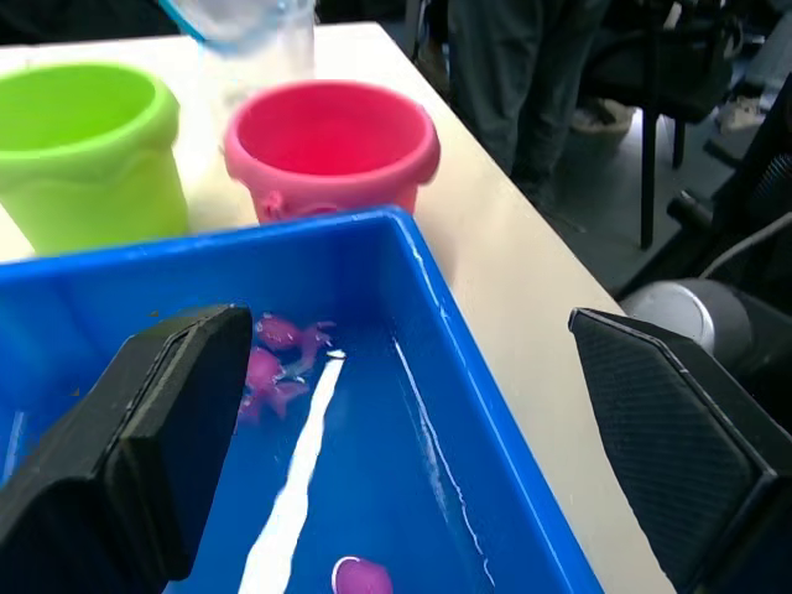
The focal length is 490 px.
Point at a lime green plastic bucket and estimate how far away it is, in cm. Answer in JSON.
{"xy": [89, 176], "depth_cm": 23.0}
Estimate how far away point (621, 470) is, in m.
0.082
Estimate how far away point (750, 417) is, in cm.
6.1
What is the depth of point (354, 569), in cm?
16.8
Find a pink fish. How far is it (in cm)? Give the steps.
Pixel: (355, 576)
Opposite edges: (333, 575), (387, 575)
Size in pixels = 387 − 333 = 54 px
Real size ≈ 1.9 cm
Depth = focal length × real size ÷ size in pixels = 490 × 1.9 ÷ 54 = 17.2 cm
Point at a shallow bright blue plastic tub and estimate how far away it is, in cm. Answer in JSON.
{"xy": [507, 498], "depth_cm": 14.0}
